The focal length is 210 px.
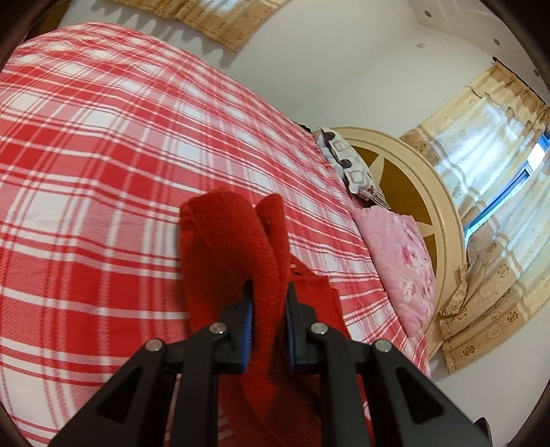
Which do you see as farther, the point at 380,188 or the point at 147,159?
the point at 380,188

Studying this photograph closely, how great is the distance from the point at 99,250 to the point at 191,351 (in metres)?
0.152

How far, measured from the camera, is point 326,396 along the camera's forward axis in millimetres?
48

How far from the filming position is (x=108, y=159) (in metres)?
0.189

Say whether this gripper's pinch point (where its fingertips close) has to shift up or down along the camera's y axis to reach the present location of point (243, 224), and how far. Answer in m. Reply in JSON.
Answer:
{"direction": "up", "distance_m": 0.040}

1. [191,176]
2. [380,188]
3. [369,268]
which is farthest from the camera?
[380,188]

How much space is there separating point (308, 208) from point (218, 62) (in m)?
1.767

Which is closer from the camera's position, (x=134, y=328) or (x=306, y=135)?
(x=134, y=328)

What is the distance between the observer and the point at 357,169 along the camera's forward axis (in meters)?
1.041

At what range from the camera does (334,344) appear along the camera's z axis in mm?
69

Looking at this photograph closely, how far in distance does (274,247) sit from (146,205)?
171 mm

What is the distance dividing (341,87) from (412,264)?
1.889m

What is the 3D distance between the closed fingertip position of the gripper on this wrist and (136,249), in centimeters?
13.8

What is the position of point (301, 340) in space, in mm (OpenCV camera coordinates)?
(13, 43, 76)

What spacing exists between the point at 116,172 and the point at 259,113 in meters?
0.730

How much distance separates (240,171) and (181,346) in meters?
0.360

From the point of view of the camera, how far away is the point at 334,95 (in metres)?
1.710

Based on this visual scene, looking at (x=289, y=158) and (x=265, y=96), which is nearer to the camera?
(x=289, y=158)

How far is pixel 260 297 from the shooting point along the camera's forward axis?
0.103 metres

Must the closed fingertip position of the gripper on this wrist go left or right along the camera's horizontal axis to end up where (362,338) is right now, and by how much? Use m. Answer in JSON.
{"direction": "right", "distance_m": 0.199}

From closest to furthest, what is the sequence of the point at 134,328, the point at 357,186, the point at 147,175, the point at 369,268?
the point at 134,328 < the point at 147,175 < the point at 369,268 < the point at 357,186

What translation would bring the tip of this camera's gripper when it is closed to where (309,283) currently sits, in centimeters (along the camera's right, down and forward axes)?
(6.6, 4.5, 19.6)

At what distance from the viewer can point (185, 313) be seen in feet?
0.591

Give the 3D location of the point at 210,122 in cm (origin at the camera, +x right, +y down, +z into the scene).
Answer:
(-13.3, -25.6, 42.1)

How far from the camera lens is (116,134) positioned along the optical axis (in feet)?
0.689

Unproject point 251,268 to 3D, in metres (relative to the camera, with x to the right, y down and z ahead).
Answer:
(-0.009, 0.018, 0.110)

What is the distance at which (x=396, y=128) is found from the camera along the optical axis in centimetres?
121.3
